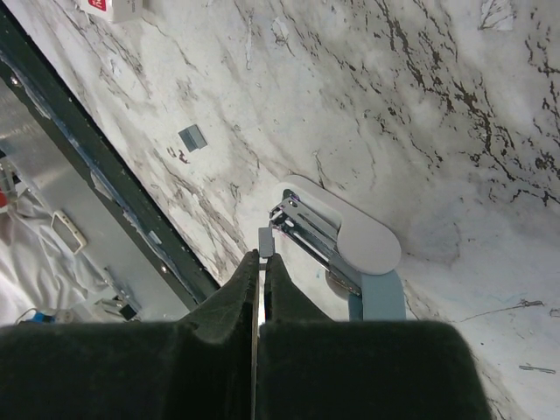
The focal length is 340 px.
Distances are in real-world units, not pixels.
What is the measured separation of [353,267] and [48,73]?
31.3 centimetres

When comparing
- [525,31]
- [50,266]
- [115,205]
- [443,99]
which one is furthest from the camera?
[50,266]

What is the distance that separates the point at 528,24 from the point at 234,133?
12.4 centimetres

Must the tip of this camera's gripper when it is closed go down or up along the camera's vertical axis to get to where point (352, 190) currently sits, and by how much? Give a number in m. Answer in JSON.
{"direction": "up", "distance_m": 0.029}

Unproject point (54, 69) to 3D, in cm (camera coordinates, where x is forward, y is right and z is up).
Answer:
(28.2, -19.0, 11.9)

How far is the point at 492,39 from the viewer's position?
8.5 cm

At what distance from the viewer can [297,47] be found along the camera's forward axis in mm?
121

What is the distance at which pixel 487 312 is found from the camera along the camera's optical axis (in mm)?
137

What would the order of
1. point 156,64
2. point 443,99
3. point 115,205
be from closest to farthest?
1. point 443,99
2. point 156,64
3. point 115,205

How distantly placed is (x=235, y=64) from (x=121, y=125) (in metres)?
0.148

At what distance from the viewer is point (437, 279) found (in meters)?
0.144

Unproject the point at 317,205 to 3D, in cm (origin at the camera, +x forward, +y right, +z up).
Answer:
(15.2, 1.5, 0.3)

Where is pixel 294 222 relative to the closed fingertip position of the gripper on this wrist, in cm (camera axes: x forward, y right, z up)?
(0.2, 1.1, 1.5)

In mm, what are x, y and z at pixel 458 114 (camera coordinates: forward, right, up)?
(101, 52, 29)

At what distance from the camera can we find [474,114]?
0.320 feet

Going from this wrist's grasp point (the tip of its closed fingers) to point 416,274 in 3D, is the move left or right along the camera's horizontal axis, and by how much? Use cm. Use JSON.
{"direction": "right", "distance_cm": 6.5}

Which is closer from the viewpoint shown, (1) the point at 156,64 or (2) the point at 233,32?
(2) the point at 233,32

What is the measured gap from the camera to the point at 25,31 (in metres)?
0.263

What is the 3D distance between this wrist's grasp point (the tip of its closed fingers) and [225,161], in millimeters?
71

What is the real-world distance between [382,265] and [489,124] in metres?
0.061

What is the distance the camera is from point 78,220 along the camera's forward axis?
0.573 m

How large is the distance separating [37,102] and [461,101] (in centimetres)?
38.8

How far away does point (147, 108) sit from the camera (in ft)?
0.704

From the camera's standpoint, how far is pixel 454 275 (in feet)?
0.448

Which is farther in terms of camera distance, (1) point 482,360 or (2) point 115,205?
(2) point 115,205

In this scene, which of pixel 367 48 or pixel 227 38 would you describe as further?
pixel 227 38

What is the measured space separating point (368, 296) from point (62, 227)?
0.700 m
